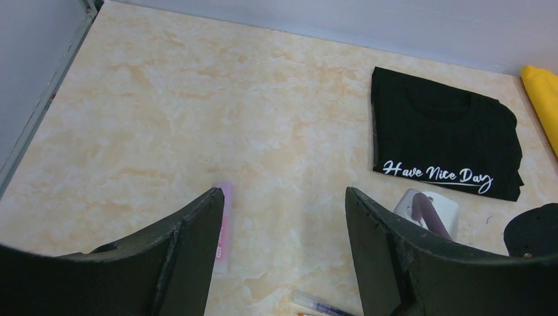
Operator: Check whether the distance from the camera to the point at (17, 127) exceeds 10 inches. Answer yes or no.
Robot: Yes.
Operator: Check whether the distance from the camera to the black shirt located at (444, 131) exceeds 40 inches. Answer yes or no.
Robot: No.
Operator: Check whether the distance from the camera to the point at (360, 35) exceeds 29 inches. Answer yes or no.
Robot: No.
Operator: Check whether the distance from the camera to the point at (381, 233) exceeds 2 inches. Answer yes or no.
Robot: Yes.
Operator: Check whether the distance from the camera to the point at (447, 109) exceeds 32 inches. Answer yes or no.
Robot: No.
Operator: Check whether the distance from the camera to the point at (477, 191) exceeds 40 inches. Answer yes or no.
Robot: No.
